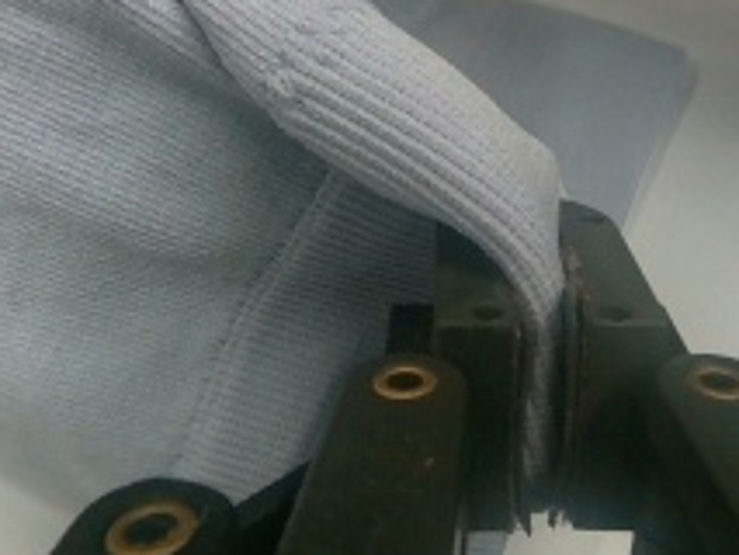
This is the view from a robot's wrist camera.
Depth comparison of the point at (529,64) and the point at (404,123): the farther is the point at (529,64).
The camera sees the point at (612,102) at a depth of 208 millimetres.
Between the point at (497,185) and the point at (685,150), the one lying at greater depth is the point at (685,150).
